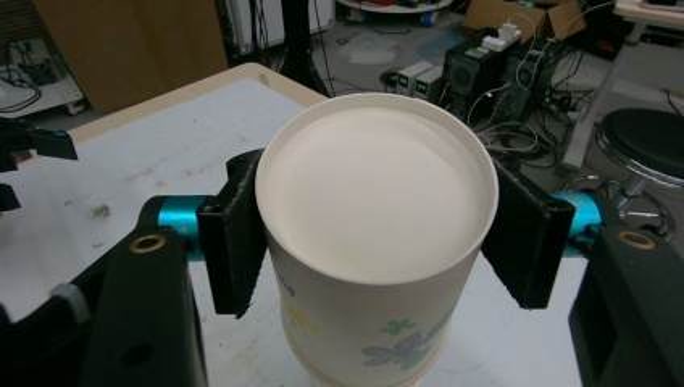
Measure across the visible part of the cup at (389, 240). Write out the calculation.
Actual size ≈ 4.9 cm
Opposite edges: (268, 240), (481, 240)
Size in the image = 481 − 268 = 213 px
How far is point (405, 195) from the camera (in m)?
0.09
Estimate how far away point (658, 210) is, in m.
1.17
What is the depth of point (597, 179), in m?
1.34
